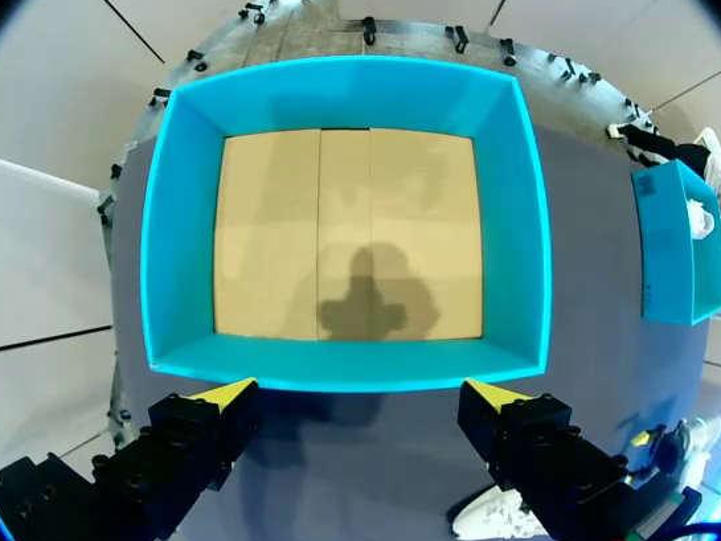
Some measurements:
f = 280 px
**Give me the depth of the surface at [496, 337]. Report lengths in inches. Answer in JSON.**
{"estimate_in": 11.8}

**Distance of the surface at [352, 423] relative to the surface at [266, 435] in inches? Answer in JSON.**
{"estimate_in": 5.1}

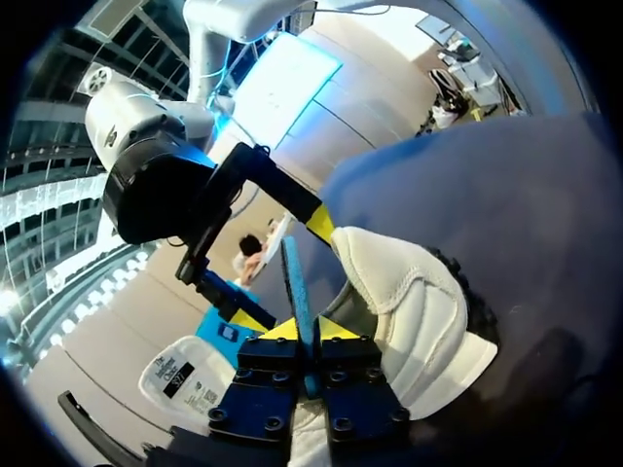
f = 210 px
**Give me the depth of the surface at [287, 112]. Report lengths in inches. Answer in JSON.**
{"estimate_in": 62.3}

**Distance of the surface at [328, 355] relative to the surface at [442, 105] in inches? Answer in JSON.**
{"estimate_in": 100.2}

